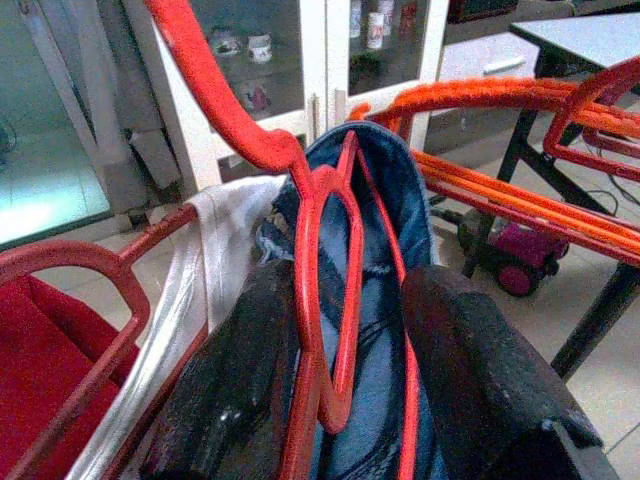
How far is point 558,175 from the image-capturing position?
73.9 cm

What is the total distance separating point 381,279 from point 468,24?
103.7 centimetres

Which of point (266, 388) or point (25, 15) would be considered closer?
point (266, 388)

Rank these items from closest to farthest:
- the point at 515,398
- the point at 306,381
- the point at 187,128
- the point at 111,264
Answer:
the point at 515,398 → the point at 306,381 → the point at 111,264 → the point at 187,128

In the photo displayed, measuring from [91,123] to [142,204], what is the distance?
0.230 meters

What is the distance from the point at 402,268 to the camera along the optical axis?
8.10 inches

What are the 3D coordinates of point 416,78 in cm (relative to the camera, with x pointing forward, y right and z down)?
(102.7, 23.8, -42.0)

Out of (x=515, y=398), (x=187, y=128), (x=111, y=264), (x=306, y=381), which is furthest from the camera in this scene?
(x=187, y=128)

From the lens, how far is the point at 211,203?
0.163 m

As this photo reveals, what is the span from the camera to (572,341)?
0.565 meters

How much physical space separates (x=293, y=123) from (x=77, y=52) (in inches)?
19.58

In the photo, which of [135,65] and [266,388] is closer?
[266,388]

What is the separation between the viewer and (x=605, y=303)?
0.506 metres

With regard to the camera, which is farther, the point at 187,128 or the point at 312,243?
the point at 187,128

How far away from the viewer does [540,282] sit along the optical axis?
109.6cm

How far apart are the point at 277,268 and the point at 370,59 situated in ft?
3.192

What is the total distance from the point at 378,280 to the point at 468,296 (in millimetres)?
127

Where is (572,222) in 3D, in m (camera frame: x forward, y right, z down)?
(0.229, 0.142, -0.012)

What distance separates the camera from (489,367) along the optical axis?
62 mm

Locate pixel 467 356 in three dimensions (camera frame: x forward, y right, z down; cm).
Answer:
(6.6, 2.4, 1.9)

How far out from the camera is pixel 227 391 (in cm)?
6.2

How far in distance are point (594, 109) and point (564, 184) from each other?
601mm

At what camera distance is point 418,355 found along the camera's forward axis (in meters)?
0.087
